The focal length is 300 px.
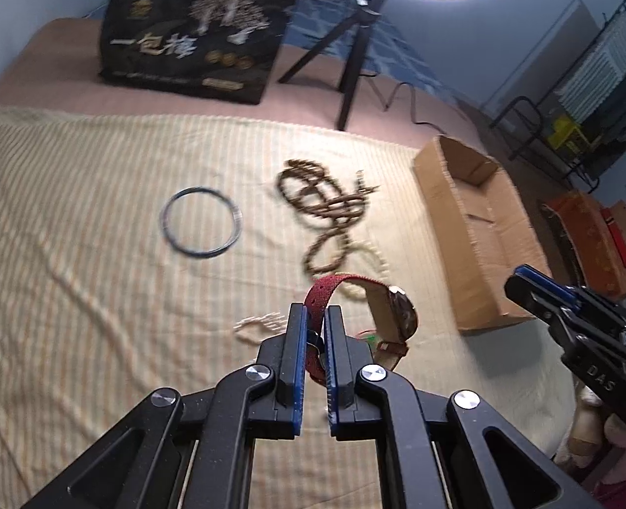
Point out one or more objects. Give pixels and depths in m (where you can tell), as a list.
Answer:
- wristwatch (398, 317): 0.143 m
- clothes rack (607, 98)
- striped cloth (66, 295): 0.174 m

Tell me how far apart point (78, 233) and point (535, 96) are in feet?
8.90

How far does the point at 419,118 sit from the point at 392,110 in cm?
7.0

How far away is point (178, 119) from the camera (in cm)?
29.0

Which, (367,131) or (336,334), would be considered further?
(367,131)

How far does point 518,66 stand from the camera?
1.46 metres

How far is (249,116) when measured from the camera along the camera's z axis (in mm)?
344

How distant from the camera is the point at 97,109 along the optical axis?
0.26m

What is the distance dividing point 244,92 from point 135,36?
16.7 cm

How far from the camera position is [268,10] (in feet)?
0.89

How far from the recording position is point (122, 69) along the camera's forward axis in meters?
0.27

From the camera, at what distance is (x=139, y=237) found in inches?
8.71

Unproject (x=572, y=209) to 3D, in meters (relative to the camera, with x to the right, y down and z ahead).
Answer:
(1.467, -0.225, 1.228)

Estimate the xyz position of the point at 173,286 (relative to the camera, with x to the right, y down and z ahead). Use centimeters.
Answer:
(-10.7, 2.6, 21.7)

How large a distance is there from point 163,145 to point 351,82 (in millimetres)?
259

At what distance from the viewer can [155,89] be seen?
30.5 cm

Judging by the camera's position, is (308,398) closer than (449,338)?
Yes

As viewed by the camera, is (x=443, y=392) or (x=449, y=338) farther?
(x=449, y=338)
